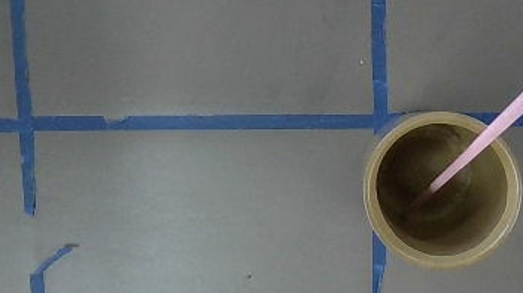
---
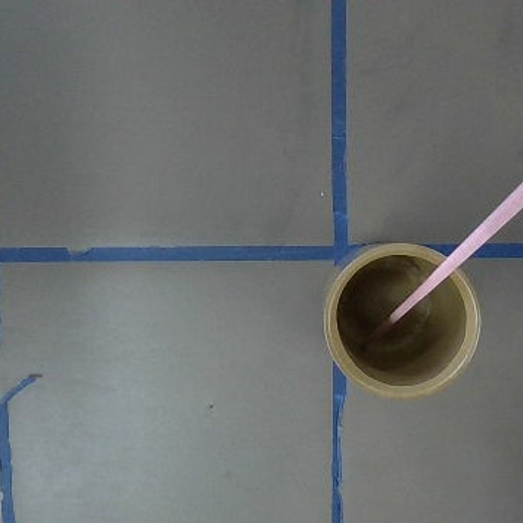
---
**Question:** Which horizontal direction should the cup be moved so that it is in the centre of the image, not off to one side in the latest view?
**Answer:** left

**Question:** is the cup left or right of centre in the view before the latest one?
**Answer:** right

